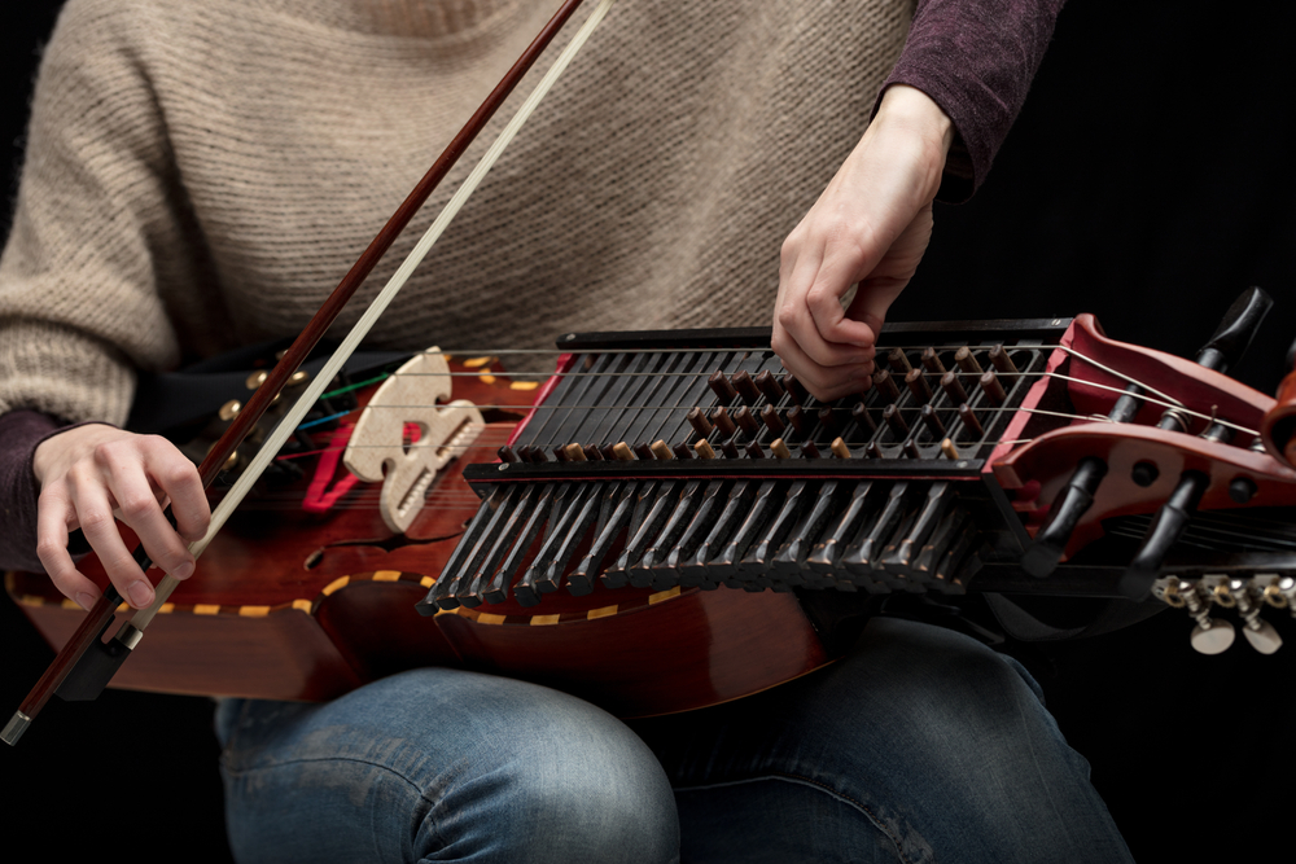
> Estimate depth: the black tuning peg @ (1076,498).
About 36.0 inches.
